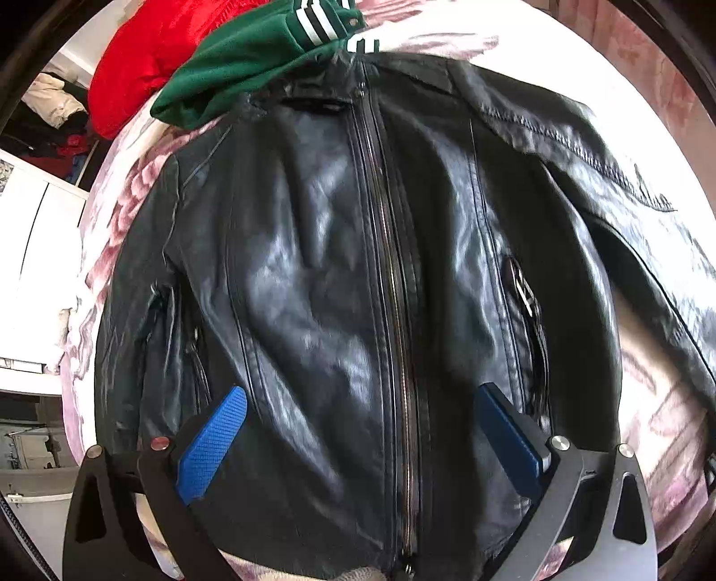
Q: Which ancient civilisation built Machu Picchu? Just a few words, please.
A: The Inca
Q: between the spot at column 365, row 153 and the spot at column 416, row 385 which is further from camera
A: the spot at column 365, row 153
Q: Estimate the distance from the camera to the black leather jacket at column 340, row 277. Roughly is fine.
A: 168 millimetres
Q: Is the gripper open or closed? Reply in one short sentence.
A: The gripper is open, with a wide gap between its two fingers.
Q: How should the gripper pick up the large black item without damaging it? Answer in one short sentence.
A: Pinch a fold of the material gently, away from the zips, and lift it slowly without dragging.
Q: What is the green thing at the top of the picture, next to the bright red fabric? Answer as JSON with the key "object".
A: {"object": "green garment with black and white striped trim"}
